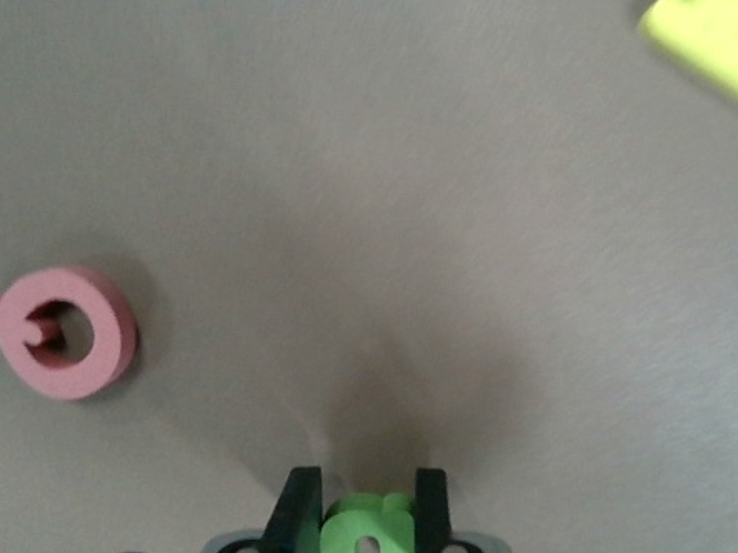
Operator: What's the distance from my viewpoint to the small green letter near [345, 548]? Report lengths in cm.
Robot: about 15.5 centimeters
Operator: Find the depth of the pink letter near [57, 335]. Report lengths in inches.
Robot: about 6.6 inches
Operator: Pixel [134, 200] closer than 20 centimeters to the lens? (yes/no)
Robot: yes
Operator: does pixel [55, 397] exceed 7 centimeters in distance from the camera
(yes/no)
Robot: yes
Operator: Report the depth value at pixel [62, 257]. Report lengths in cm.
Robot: about 16.6 centimeters
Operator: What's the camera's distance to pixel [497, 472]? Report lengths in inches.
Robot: about 6.2 inches
